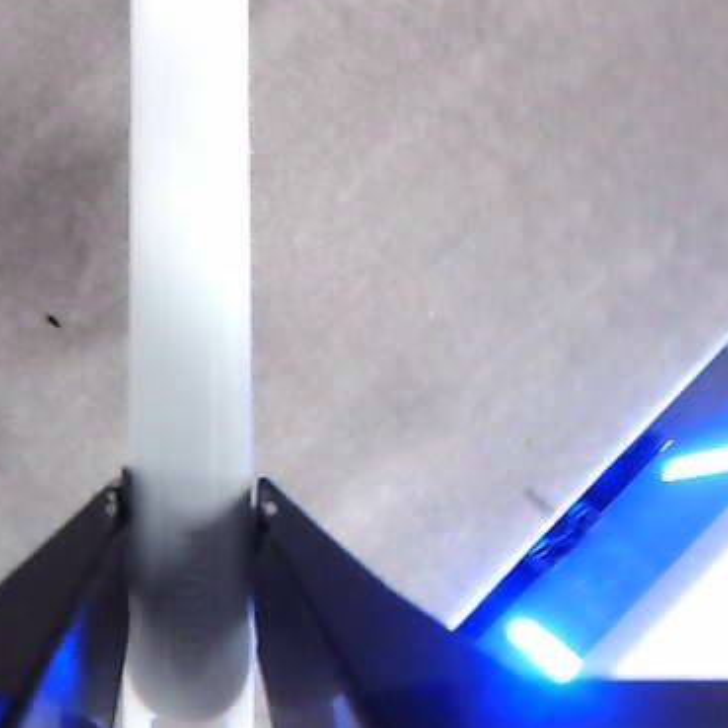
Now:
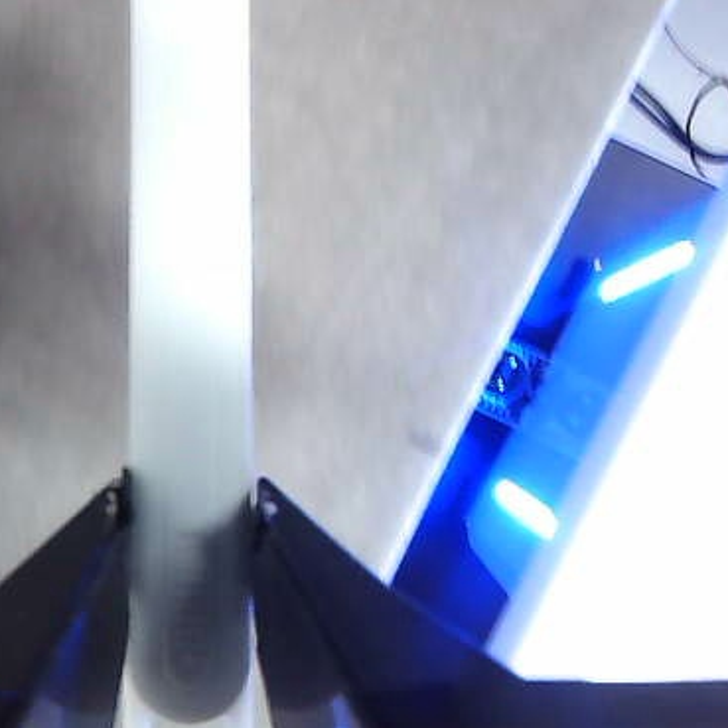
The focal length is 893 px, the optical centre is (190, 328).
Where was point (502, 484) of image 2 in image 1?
[518, 621]
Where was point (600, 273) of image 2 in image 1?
[673, 451]
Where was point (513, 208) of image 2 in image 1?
[685, 319]
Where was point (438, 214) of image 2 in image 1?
[616, 303]
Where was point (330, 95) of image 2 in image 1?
[549, 172]
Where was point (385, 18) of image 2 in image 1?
[618, 123]
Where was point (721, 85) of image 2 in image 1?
out of view
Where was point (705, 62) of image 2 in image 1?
out of view
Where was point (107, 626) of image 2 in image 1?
on the gripper
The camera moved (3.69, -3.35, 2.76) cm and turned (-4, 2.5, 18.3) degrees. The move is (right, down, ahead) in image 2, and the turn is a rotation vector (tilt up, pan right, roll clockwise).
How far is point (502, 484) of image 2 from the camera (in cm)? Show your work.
Match in image 1: (518, 621)
Lens distortion: small
Without the rotation = (518, 621) rotated by (4, -2.5, -18.3) degrees = (533, 443)
Disparity in y = 443 - 484 = -41 px
Pixels from centre = 443 - 328 = 115 px
Depth = (focal length * move down - pixels from centre * move ahead) / disparity = (893 * (-3.35) - 115 * 2.76) / (-41) = (-2991.55 - 317.4) / (-41) = -3308.95 / (-41) = 80.7 cm
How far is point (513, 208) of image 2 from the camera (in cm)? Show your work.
Match in image 1: (685, 319)
Lens distortion: small
Without the rotation = (685, 319) rotated by (4, -2.5, -18.3) degrees = (603, 111)
Disparity in y = 111 - 208 = -97 px
Pixels from centre = 111 - 328 = -217 px
Depth = (focal length * move down - pixels from centre * move ahead) / disparity = (893 * (-3.35) - (-217) * 2.76) / (-97) = (-2991.55 - (-598.92)) / (-97) = -2392.63 / (-97) = 24.7 cm
